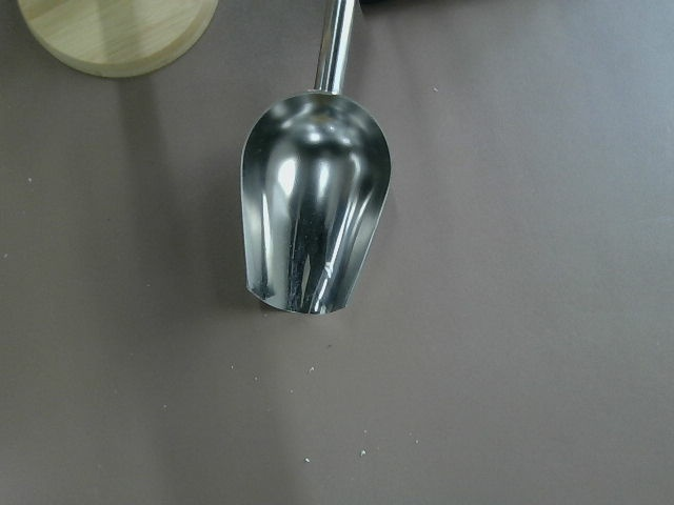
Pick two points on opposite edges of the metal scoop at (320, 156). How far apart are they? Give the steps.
Real size ≈ 9.4 cm
Opposite edges: (242, 156), (389, 156)
Size in pixels = 389 − 242 = 147 px
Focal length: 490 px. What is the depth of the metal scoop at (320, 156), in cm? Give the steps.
Depth = focal length × real size / size in pixels = 490 × 9.4 / 147 = 31.3 cm
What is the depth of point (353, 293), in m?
0.344
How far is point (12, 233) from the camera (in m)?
0.350
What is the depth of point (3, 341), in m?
0.346
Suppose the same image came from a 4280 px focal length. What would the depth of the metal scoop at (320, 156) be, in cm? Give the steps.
Depth = focal length × real size / size in pixels = 4280 × 9.4 / 147 = 273.7 cm
